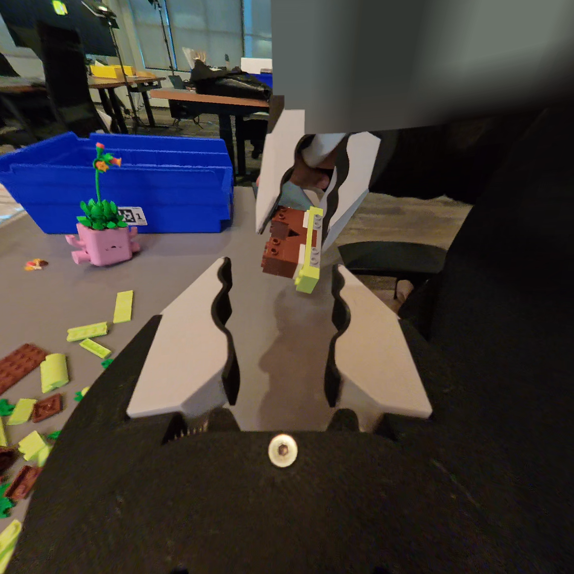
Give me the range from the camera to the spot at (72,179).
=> roughly 0.317 m
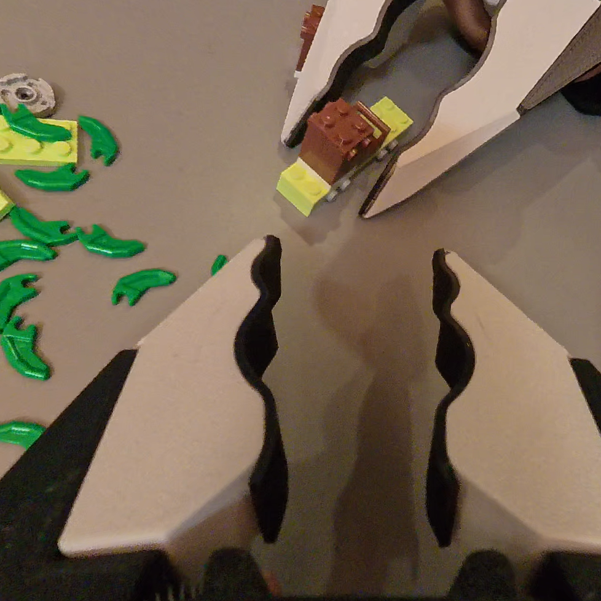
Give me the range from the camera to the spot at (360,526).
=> roughly 0.147 m
